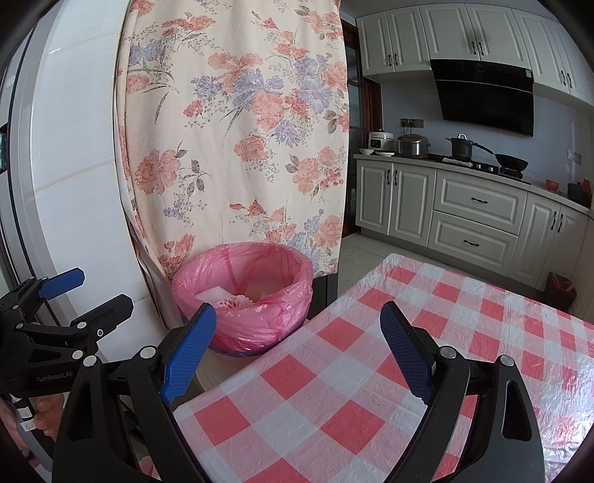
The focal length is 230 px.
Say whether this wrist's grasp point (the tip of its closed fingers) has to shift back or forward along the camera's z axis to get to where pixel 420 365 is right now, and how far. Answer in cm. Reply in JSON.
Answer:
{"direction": "back", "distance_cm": 6.3}

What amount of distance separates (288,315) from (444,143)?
2.18 m

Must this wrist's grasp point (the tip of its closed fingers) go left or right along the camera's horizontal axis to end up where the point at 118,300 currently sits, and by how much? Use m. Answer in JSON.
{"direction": "left", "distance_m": 0.124}

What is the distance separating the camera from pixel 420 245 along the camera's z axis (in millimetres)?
1731

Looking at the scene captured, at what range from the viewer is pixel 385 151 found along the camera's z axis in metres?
1.86

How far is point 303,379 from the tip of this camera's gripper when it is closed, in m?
0.20

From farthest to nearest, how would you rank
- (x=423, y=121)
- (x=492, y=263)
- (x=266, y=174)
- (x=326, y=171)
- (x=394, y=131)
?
(x=394, y=131) → (x=423, y=121) → (x=492, y=263) → (x=326, y=171) → (x=266, y=174)

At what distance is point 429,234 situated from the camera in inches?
64.33

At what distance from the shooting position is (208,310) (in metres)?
0.10

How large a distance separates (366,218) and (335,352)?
75.74 inches

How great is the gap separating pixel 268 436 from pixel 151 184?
1.558ft

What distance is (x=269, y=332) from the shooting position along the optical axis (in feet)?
1.02

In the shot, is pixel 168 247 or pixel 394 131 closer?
pixel 168 247

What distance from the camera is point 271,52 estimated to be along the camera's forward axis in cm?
45.3

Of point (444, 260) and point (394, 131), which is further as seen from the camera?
point (394, 131)

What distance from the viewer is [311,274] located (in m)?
0.36

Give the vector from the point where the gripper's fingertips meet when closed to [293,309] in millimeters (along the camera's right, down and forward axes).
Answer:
(-9, 57, 198)

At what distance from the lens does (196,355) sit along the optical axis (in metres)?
0.09

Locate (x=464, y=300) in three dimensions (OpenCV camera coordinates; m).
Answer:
(0.338, 0.112, 0.366)

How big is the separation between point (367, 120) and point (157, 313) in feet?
8.15

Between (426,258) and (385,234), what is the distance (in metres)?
0.45

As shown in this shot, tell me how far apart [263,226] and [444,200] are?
147.6 centimetres

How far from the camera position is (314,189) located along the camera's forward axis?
2.303 ft

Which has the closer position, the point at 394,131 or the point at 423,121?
the point at 423,121

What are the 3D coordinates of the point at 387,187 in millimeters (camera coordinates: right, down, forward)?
(755, -491, 1802)

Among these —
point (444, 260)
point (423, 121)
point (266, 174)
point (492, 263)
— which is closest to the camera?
point (266, 174)

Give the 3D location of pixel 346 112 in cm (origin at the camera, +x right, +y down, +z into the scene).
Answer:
(16.2, -45.3, 67.3)
